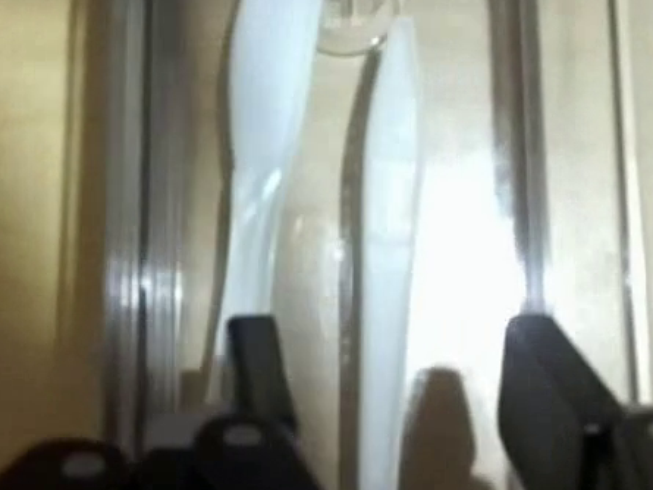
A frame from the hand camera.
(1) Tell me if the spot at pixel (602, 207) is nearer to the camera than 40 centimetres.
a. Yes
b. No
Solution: a. Yes
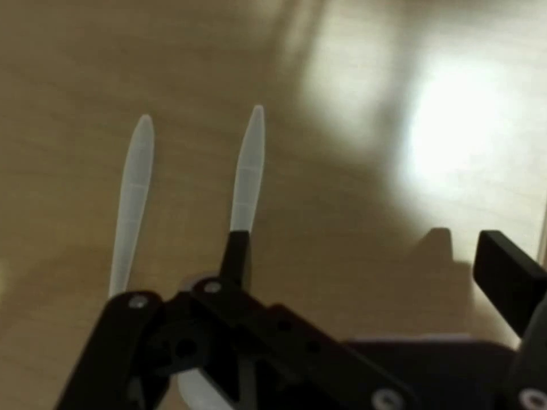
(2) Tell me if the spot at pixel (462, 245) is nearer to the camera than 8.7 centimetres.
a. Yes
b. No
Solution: b. No
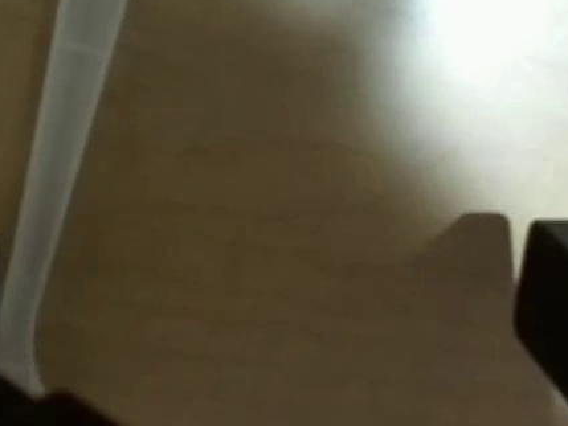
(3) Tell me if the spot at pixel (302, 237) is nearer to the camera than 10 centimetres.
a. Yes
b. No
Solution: b. No
